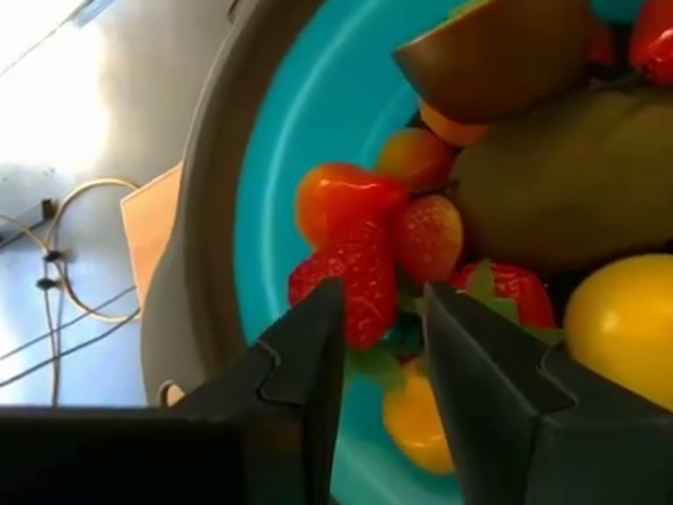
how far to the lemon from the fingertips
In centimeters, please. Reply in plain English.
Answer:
6.2 centimetres in a straight line.
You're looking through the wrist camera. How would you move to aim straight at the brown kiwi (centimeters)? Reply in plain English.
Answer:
Just 3.0 centimetres right and 5.1 centimetres up.
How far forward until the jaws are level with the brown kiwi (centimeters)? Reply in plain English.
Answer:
The brown kiwi: 3.2 centimetres.
